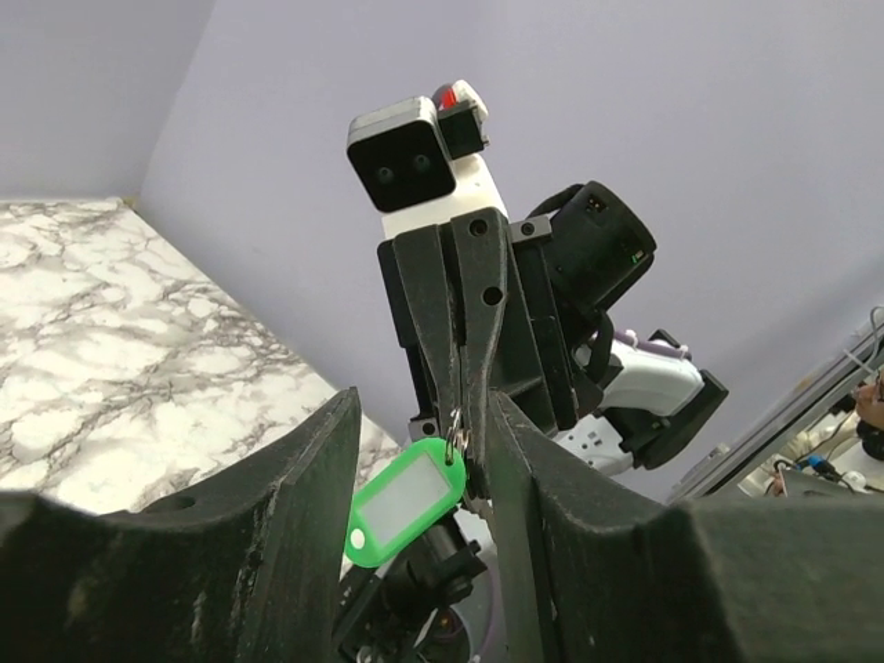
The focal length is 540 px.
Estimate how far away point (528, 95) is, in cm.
72.9
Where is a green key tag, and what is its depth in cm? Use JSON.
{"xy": [416, 489], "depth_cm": 14.0}
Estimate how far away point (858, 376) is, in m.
0.656
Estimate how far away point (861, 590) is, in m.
0.031
